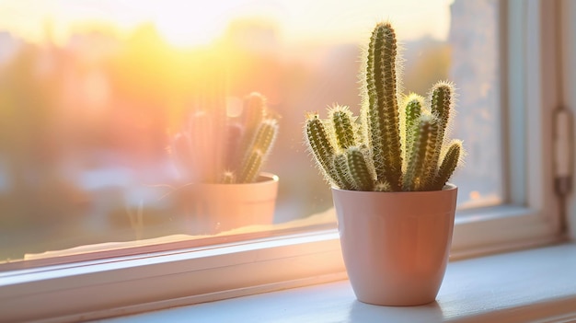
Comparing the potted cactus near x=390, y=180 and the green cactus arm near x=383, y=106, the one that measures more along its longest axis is the potted cactus.
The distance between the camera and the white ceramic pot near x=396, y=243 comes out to 0.792 m.
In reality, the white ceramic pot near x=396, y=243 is 0.091 m wide.
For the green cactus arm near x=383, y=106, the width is 0.025 m.
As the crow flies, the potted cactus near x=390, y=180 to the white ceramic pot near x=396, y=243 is 0.051 m.
